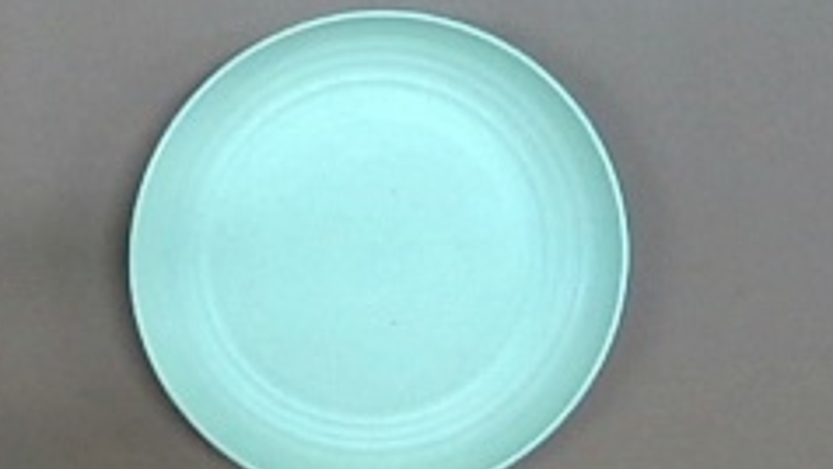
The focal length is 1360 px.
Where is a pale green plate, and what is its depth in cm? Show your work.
Position in the image: (379, 257)
Opposite edges: (127, 259), (628, 259)
Span in pixels = 628 − 127 = 501 px
Real span ≈ 22.4 cm
Distance from the camera = focal length × real span ÷ span in pixels = 1360 × 22.4 ÷ 501 = 60.8 cm
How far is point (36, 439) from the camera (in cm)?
63.9
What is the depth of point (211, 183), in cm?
61.2
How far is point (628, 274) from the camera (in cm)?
63.2
